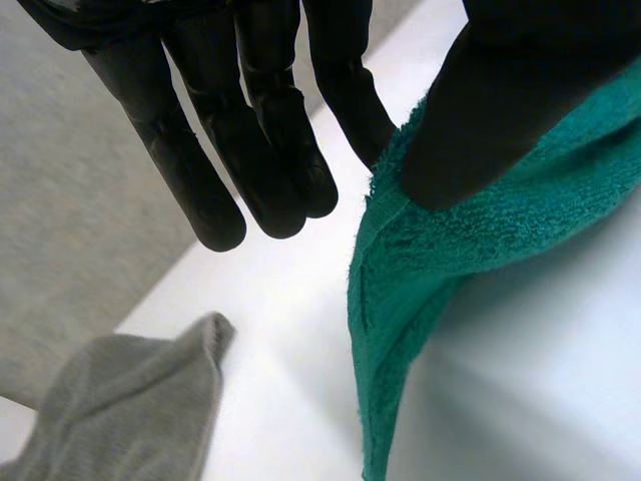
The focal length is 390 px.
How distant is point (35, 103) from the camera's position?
563mm

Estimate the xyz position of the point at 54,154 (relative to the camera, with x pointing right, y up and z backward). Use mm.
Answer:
(-402, 134, -587)

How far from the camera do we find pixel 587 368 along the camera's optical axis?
0.214 meters

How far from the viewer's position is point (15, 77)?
546 mm

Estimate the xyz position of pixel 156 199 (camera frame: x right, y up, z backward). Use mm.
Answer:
(-283, 76, -674)

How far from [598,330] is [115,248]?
0.668 meters

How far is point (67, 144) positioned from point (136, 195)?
122mm

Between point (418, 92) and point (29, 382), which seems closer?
point (418, 92)

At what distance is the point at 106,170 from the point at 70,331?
0.274m

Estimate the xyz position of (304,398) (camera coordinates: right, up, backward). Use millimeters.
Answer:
(-13, -121, -308)

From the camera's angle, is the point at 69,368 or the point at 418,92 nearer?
the point at 69,368

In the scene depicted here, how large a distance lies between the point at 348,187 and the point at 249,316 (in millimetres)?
192

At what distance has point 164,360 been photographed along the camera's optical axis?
1.250ft

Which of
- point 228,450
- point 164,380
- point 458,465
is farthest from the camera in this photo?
point 164,380

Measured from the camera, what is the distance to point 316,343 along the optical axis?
1.112 feet

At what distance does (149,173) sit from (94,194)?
91 millimetres

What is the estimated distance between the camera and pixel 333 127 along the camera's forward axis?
2.170 feet

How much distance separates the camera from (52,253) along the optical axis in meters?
0.613

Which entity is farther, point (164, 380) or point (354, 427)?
point (164, 380)

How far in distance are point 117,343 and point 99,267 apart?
0.957ft

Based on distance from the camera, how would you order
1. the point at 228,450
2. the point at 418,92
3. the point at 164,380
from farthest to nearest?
the point at 418,92 > the point at 164,380 > the point at 228,450

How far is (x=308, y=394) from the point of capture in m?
0.308

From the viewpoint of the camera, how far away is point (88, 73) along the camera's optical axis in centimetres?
58.7
